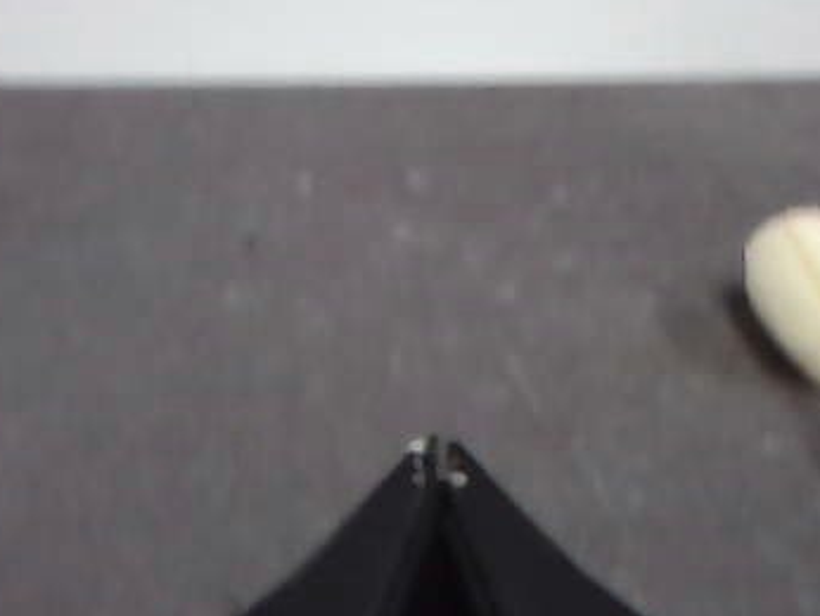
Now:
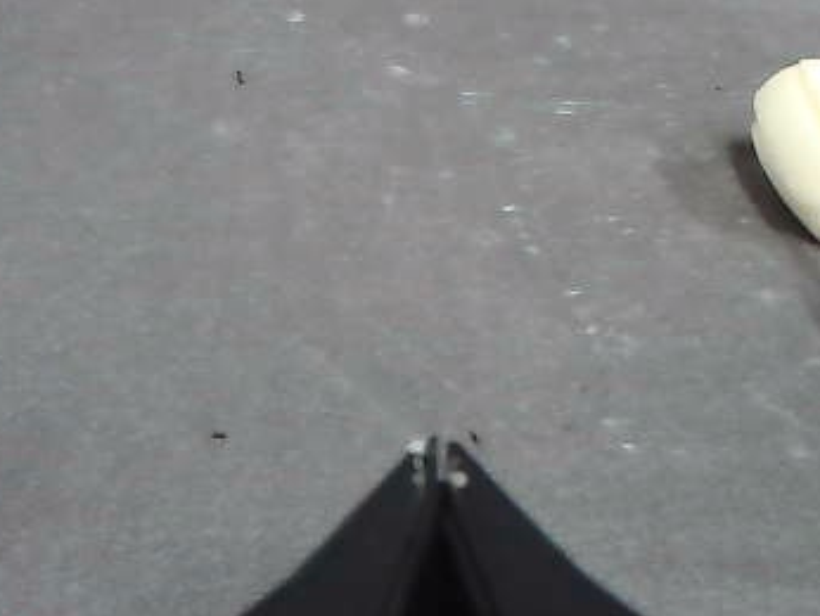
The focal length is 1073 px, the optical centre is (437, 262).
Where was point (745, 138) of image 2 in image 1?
[739, 287]
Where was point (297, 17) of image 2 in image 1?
[304, 185]
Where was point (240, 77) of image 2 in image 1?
[251, 245]
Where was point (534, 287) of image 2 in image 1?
[539, 443]
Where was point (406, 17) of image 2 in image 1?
[409, 180]
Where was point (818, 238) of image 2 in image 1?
[815, 384]
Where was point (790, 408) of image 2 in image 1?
[796, 558]
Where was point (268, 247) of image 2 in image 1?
[280, 412]
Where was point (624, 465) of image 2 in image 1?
out of view
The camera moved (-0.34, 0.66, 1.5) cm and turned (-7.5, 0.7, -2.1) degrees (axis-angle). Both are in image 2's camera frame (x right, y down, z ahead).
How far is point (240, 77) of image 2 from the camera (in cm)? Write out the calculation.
Match in image 1: (251, 245)
Lens distortion: small
Corrected for the turn = (251, 245) rotated by (7.5, -0.7, 2.1) degrees = (239, 96)
Shift in y = 96 - 77 = 19 px
Pixels from centre = 96 - 262 = -166 px
Depth = (focal length * move down - pixels from centre * move ahead) / shift = (1073 * 0.66 - (-166) * 1.5) / 19 = (708.18 - (-249)) / 19 = 957.18 / 19 = 50.4 cm
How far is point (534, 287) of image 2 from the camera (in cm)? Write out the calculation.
Match in image 1: (539, 443)
Lens distortion: small
Corrected for the turn = (539, 443) rotated by (7.5, -0.7, 2.1) degrees = (520, 304)
Shift in y = 304 - 287 = 17 px
Pixels from centre = 304 - 262 = 42 px
Depth = (focal length * move down - pixels from centre * move ahead) / shift = (1073 * 0.66 - 42 * 1.5) / 17 = (708.18 - 63) / 17 = 645.18 / 17 = 38.0 cm
